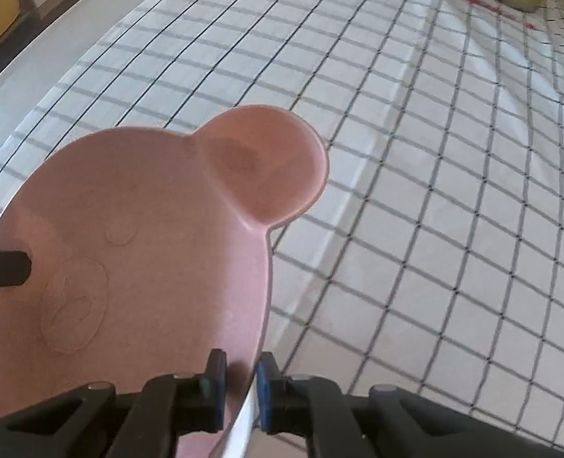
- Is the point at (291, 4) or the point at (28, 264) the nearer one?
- In the depth comparison of the point at (291, 4) and the point at (28, 264), the closer one is the point at (28, 264).
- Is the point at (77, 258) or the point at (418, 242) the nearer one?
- In the depth comparison of the point at (77, 258) and the point at (418, 242), the closer one is the point at (77, 258).
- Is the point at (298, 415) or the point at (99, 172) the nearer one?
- In the depth comparison of the point at (298, 415) and the point at (99, 172), the closer one is the point at (298, 415).
